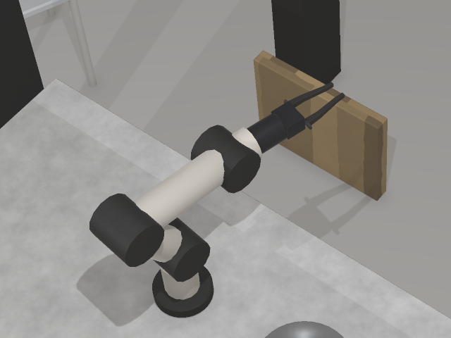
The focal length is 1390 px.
**how far between the spot at 280,334 and the spot at 253,285
Use m.**
about 0.15 metres

**Need depth of the spot at 202,49 from the camera. Use m.**
about 4.80 metres

**Is it more than 2 metres from the camera to the spot at 182,277?**
yes

**At what distance from the camera does the spot at 213,276 appear in m?**
about 3.20 metres

**Depth estimate for the spot at 253,285, please. Use m.**
about 3.18 metres

**depth of the spot at 197,236
Use m.**
about 3.01 metres

**Depth reading at the spot at 354,29 in m?**
about 4.80 metres

